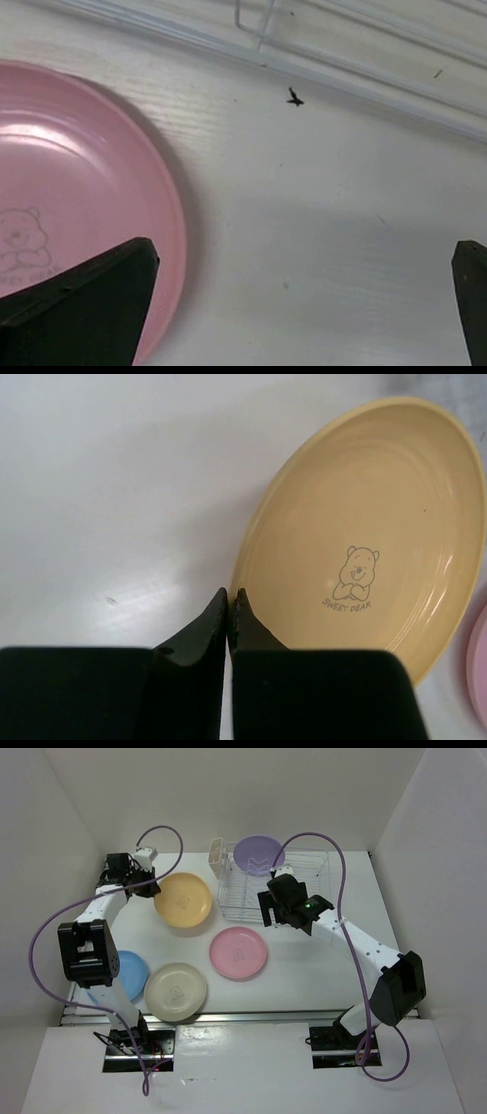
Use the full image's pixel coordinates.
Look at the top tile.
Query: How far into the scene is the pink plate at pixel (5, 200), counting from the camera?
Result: 29.4 cm.
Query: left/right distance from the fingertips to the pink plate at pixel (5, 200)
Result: 17.5 cm left.
